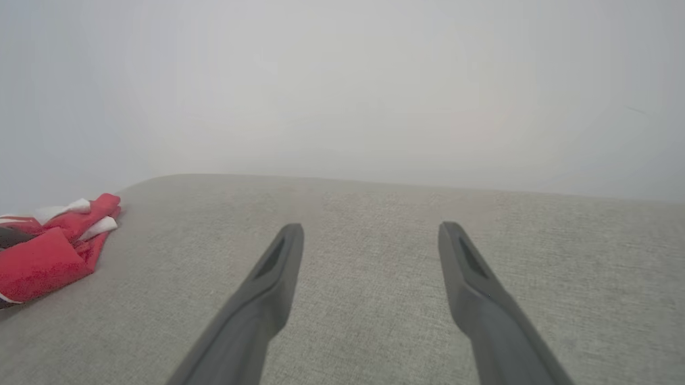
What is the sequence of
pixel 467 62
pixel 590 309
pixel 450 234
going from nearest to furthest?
pixel 450 234 < pixel 590 309 < pixel 467 62

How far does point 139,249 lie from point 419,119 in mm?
356

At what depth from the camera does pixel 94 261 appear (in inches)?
13.56

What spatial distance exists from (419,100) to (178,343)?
0.36 meters

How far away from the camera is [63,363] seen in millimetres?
238

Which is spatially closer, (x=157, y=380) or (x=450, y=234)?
(x=450, y=234)

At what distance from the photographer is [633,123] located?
1.088 ft

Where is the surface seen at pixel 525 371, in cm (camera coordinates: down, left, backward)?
(3.4, -3.5, -6.2)

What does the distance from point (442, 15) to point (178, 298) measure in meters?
0.38

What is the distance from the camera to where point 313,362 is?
19.1cm

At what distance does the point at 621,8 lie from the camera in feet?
0.94

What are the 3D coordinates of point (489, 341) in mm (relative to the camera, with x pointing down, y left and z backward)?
(32, -32, -71)

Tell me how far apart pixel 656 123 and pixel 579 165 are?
0.280 ft

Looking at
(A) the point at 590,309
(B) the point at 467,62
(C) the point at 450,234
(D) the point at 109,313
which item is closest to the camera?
(C) the point at 450,234

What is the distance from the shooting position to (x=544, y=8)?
0.31 m

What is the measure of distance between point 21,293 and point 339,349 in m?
0.31

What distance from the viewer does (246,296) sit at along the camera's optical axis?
3.19 inches

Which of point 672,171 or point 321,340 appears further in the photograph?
point 672,171

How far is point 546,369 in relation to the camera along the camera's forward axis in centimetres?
6.1

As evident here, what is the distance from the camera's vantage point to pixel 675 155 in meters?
0.33

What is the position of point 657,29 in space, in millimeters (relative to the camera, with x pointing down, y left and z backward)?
(-155, -300, -282)

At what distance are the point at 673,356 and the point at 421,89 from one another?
1.136 feet

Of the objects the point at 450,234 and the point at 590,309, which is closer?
the point at 450,234
